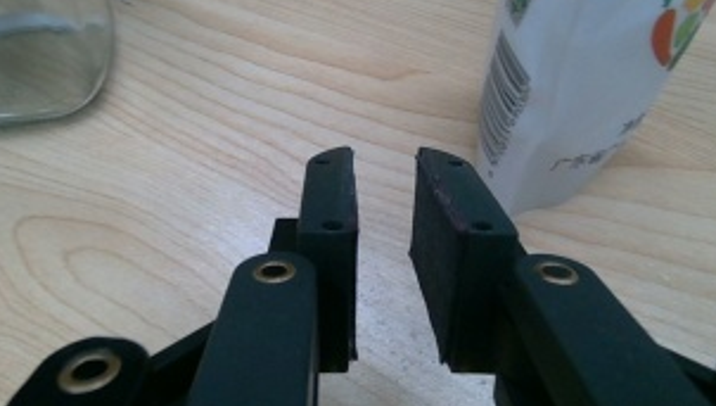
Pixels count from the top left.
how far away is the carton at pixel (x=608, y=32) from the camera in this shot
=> 0.112 m
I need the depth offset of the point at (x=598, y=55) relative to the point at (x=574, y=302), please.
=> 0.051 m
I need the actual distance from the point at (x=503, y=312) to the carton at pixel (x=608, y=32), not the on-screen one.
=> 0.073 m
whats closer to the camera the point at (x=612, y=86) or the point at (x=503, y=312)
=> The point at (x=503, y=312)
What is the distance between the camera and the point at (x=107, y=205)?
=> 0.156 m
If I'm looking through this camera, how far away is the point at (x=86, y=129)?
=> 0.176 m
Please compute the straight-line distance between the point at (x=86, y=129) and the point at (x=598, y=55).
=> 0.161 m
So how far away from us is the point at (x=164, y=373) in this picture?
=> 0.064 m
